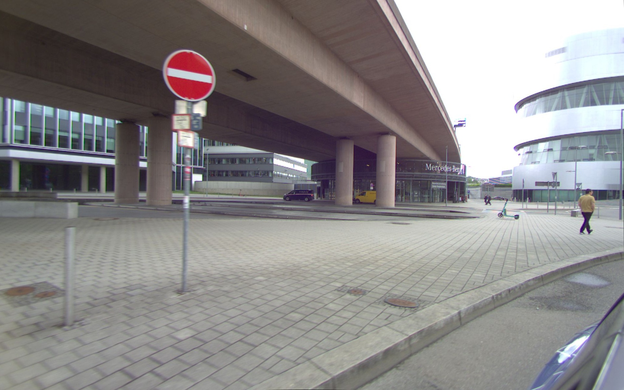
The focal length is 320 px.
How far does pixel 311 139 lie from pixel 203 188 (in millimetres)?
30460

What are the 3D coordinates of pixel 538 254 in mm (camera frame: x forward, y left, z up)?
(7224, -5168, -1357)

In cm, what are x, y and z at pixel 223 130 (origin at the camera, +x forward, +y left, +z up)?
(3525, 918, 642)

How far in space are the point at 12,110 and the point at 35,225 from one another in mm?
48436

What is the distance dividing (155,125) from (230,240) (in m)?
23.2

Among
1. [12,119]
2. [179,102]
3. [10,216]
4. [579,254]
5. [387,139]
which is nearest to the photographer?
[179,102]

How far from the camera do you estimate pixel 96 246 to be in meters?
6.26

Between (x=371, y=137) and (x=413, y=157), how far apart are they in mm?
23074

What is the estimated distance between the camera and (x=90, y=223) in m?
9.45

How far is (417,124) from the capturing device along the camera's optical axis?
42.0 meters

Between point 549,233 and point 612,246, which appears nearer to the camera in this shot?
point 612,246

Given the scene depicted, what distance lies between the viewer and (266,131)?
129 feet

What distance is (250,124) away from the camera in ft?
121

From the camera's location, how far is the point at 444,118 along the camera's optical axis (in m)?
39.4

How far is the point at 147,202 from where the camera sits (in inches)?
1066

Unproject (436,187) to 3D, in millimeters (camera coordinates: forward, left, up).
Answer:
(67335, -26934, 858)

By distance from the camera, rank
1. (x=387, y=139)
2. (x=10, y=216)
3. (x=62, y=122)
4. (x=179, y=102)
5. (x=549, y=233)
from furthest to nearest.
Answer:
(x=62, y=122), (x=387, y=139), (x=549, y=233), (x=10, y=216), (x=179, y=102)

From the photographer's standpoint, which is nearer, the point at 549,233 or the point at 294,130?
the point at 549,233

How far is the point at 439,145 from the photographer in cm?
5980

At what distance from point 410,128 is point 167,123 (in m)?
28.3

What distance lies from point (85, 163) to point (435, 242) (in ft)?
200

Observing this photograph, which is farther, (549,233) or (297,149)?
(297,149)

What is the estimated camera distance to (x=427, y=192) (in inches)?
2349
